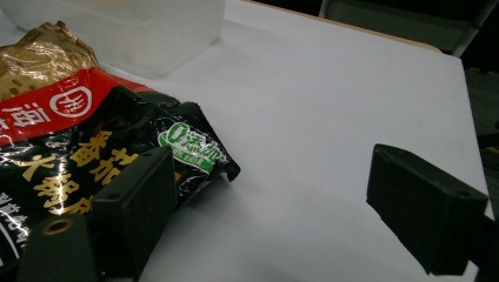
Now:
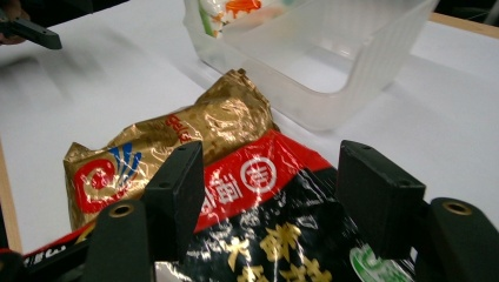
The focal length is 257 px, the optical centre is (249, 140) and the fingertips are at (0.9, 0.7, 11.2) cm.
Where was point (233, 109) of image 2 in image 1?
[43, 50]
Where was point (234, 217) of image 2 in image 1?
[37, 139]
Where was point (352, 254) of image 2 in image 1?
[160, 136]
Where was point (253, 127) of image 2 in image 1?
[71, 68]
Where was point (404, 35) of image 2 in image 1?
out of view
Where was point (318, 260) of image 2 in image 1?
[126, 147]
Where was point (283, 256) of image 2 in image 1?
[93, 158]
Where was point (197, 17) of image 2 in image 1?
out of view
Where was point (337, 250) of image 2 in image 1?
[144, 135]
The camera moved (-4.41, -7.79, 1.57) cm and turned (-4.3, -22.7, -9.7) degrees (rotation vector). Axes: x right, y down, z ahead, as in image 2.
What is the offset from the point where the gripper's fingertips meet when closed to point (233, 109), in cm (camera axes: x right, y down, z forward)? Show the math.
Match in image 1: (43, 50)
Lens distortion: small
Corrected for the turn = (43, 50) rotated by (4.3, 22.7, 9.7) degrees = (187, 26)
Shift in y = 26 - 109 = -83 px
Pixels from centre = 26 - 140 = -114 px
Depth = (focal length * move down - pixels from centre * move ahead) / shift = (257 * (-7.79) - (-114) * 1.57) / (-83) = (-2002.03 - (-178.98)) / (-83) = -1823.05 / (-83) = 22.0 cm
Right of the camera = (x - centre x) * depth / focal length = (233 - 249) * 22.0 / 257 = -1.4 cm
Down from the camera = (y - centre y) * depth / focal length = (109 - 140) * 22.0 / 257 = -2.7 cm
Offset = (right, down, depth) - fingertips = (-1.4, -2.7, 22.0) - (0.9, 0.7, 11.2) = (-2.3, -3.4, 10.8) cm
Between the fingers? no
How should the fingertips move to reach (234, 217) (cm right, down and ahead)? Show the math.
Match in image 1: (37, 139)
Lens distortion: small
Corrected for the turn = (37, 139) rotated by (4.3, 22.7, 9.7) degrees = (174, 100)
Shift in y = 100 - 217 = -117 px
Pixels from centre = 100 - 140 = -40 px
Depth = (focal length * move down - pixels from centre * move ahead) / shift = (257 * (-7.79) - (-40) * 1.57) / (-117) = (-2002.03 - (-62.8)) / (-117) = -1939.23 / (-117) = 16.6 cm
Right of the camera = (x - centre x) * depth / focal length = (234 - 249) * 16.6 / 257 = -1.0 cm
Down from the camera = (y - centre y) * depth / focal length = (217 - 140) * 16.6 / 257 = 5.0 cm
Offset = (right, down, depth) - fingertips = (-1.0, 5.0, 16.6) - (0.9, 0.7, 11.2) = (-1.9, 4.3, 5.4) cm
Between the fingers? no
